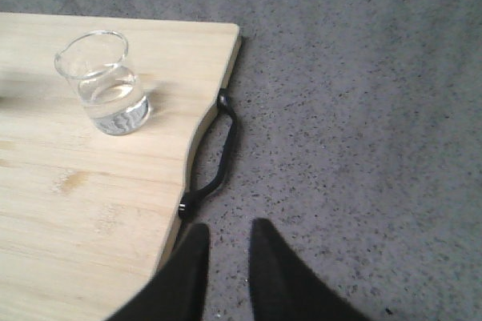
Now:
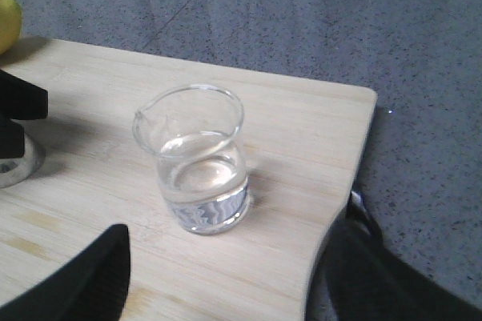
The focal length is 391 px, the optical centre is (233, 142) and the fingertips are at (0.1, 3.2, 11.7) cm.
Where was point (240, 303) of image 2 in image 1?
[146, 168]
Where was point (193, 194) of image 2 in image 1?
[106, 106]
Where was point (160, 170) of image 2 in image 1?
[83, 94]
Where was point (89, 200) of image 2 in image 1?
[34, 127]
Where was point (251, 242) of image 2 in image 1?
[152, 134]
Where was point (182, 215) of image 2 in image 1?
[103, 124]
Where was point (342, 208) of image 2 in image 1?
[211, 105]
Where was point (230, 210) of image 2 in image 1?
[137, 117]
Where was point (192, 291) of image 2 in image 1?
[115, 167]
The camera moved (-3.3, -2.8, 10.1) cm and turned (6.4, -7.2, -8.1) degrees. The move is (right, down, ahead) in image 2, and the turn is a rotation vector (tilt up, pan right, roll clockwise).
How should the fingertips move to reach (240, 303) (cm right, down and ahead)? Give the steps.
Same point in image 1: (146, 168)
Lens distortion: small
Corrected for the turn = (146, 168) rotated by (-6.4, 7.2, 8.1) degrees = (190, 202)
Shift in y = 202 - 303 = -101 px
Pixels from centre = 202 - 142 = 60 px
Depth = (focal length * move down - pixels from centre * move ahead) / shift = (391 * (-2.8) - 60 * 10.1) / (-101) = (-1094.8 - 606) / (-101) = -1700.8 / (-101) = 16.8 cm
Right of the camera = (x - centre x) * depth / focal length = (240 - 233) * 16.8 / 391 = 0.3 cm
Down from the camera = (y - centre y) * depth / focal length = (303 - 142) * 16.8 / 391 = 6.9 cm
Offset = (right, down, depth) - fingertips = (0.3, 6.9, 16.8) - (0.1, 3.2, 11.7) = (0.2, 3.7, 5.1) cm
Would the fingertips close on that exact spot? no
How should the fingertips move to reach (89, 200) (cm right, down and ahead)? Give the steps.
Same point in image 1: (34, 127)
Lens distortion: small
Corrected for the turn = (34, 127) rotated by (-6.4, 7.2, 8.1) degrees = (93, 147)
Shift in y = 147 - 200 = -53 px
Pixels from centre = 147 - 142 = 5 px
Depth = (focal length * move down - pixels from centre * move ahead) / shift = (391 * (-2.8) - 5 * 10.1) / (-53) = (-1094.8 - 50.5) / (-53) = -1145.3 / (-53) = 21.6 cm
Right of the camera = (x - centre x) * depth / focal length = (89 - 233) * 21.6 / 391 = -8.0 cm
Down from the camera = (y - centre y) * depth / focal length = (200 - 142) * 21.6 / 391 = 3.2 cm
Offset = (right, down, depth) - fingertips = (-8.0, 3.2, 21.6) - (0.1, 3.2, 11.7) = (-8.1, 0.0, 9.9) cm
Would the fingertips close on that exact spot? no
